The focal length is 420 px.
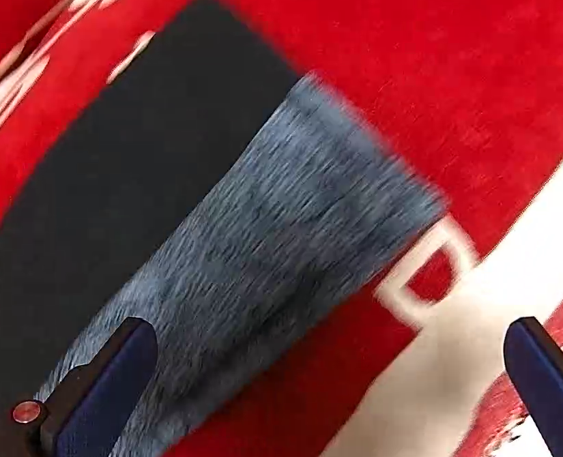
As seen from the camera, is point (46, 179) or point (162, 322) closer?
point (162, 322)

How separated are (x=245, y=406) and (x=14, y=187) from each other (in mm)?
224

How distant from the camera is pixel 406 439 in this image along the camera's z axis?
0.473 feet

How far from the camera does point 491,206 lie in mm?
159

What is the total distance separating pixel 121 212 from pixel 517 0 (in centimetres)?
23.5

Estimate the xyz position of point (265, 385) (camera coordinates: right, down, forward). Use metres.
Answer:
(-0.007, 0.060, 0.153)

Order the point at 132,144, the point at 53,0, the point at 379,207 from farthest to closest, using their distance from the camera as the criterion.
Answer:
1. the point at 53,0
2. the point at 132,144
3. the point at 379,207

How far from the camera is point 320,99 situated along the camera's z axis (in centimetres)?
14.7

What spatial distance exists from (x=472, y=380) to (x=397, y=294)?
0.159 ft

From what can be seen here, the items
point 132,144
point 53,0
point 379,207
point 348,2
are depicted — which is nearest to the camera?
point 379,207

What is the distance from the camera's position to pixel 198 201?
0.514 feet

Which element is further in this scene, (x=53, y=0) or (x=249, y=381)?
(x=53, y=0)

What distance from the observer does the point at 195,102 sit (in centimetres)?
16.5

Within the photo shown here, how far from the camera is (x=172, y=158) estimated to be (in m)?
0.163

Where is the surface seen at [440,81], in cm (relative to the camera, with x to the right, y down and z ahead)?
(7.3, -6.8, 17.6)

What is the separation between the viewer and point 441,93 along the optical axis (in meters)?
0.174

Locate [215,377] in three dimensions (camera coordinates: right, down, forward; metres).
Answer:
(-0.026, 0.057, 0.154)

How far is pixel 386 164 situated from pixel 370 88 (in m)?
0.059

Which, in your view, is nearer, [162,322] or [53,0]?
[162,322]

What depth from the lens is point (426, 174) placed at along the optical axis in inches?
6.50

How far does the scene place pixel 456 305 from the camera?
6.06 inches

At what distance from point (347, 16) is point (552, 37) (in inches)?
4.52

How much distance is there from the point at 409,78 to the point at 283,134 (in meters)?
0.075
